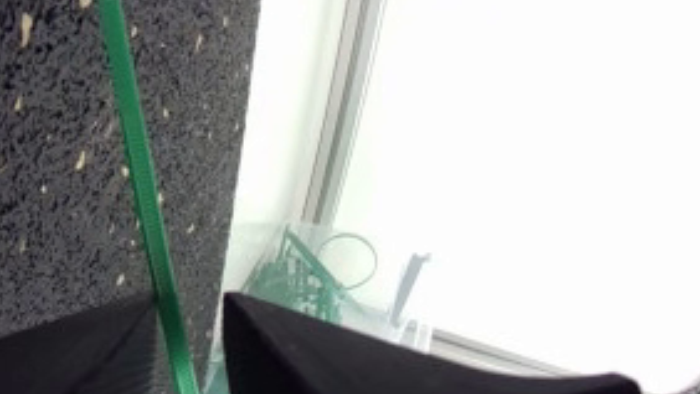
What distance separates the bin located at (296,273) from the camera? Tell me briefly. About 54.6 centimeters from the camera.
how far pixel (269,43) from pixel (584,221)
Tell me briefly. I'd say 55.1 centimeters.
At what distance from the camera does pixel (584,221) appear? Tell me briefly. Estimated at 72.9 centimeters.
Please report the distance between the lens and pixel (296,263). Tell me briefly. Roughly 55.7 centimeters.
